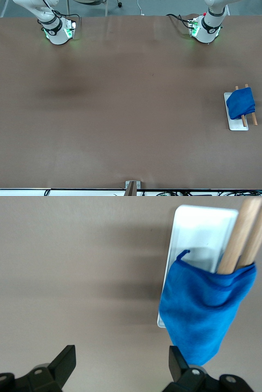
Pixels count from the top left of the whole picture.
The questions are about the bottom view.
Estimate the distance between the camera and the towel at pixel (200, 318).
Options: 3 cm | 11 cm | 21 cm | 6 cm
21 cm
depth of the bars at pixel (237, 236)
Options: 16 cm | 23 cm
16 cm
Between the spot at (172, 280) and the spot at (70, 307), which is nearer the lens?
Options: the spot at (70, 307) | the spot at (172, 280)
the spot at (172, 280)
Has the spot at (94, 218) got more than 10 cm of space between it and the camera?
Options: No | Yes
Yes
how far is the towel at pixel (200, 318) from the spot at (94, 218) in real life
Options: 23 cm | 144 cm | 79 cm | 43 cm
23 cm
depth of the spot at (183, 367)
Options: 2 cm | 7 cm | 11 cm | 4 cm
11 cm
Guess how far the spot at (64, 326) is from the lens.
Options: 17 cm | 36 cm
36 cm
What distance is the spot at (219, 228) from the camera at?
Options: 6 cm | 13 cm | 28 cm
28 cm
